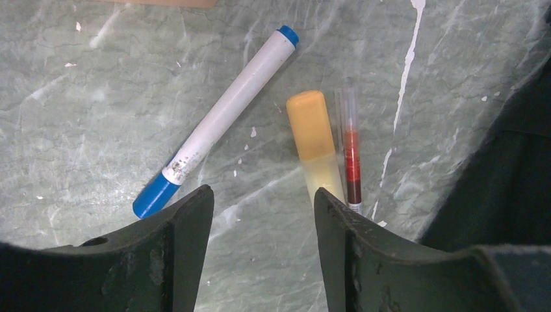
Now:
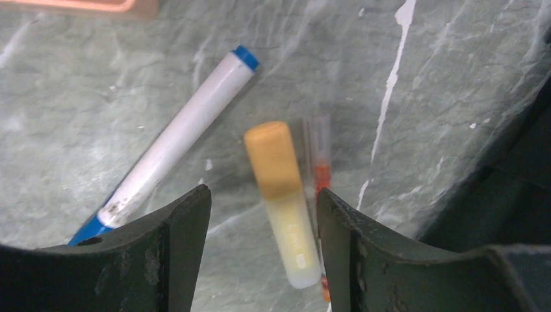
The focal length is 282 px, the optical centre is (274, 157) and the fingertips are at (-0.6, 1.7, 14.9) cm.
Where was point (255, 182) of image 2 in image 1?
[293, 147]
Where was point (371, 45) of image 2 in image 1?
[391, 26]
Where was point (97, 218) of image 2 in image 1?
[162, 175]
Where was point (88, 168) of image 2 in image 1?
[153, 133]
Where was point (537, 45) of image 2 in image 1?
[538, 24]
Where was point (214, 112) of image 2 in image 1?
[261, 82]
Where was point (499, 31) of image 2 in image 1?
[502, 12]
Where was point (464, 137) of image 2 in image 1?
[477, 109]
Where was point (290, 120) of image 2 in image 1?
[323, 91]
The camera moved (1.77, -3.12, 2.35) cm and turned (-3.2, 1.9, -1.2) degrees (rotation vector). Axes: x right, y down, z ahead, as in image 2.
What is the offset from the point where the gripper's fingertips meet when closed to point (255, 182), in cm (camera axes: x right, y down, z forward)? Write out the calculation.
Same point in image 1: (293, 147)
Lens distortion: small
Corrected for the turn = (293, 147) rotated by (3.2, -1.9, 1.2) degrees = (284, 132)
Parallax in y = 132 - 182 = -50 px
Pixels from centre = 132 - 157 = -25 px
Depth = (focal length * move down - pixels from centre * move ahead) / parallax = (282 * (-3.12) - (-25) * 2.35) / (-50) = (-879.84 - (-58.75)) / (-50) = -821.09 / (-50) = 16.4 cm
Right of the camera = (x - centre x) * depth / focal length = (255 - 274) * 16.4 / 282 = -1.1 cm
Down from the camera = (y - centre y) * depth / focal length = (182 - 157) * 16.4 / 282 = 1.5 cm
Offset = (right, down, depth) - fingertips = (-1.1, 1.5, 16.4) - (-0.6, 1.7, 14.9) = (-0.5, -0.2, 1.5) cm
Between the fingers? maybe
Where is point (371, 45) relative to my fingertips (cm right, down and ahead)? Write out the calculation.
Same point in image 1: (391, 26)
Lens distortion: small
Corrected for the turn = (391, 26) rotated by (3.2, -1.9, 1.2) degrees = (386, 11)
Parallax in y = 11 - 45 = -34 px
Pixels from centre = 11 - 157 = -146 px
Depth = (focal length * move down - pixels from centre * move ahead) / parallax = (282 * (-3.12) - (-146) * 2.35) / (-34) = (-879.84 - (-343.1)) / (-34) = -536.74 / (-34) = 15.8 cm
Right of the camera = (x - centre x) * depth / focal length = (371 - 274) * 15.8 / 282 = 5.4 cm
Down from the camera = (y - centre y) * depth / focal length = (45 - 157) * 15.8 / 282 = -6.3 cm
Offset = (right, down, depth) - fingertips = (5.4, -6.3, 15.8) - (-0.6, 1.7, 14.9) = (6.0, -8.0, 0.9) cm
Between the fingers? no
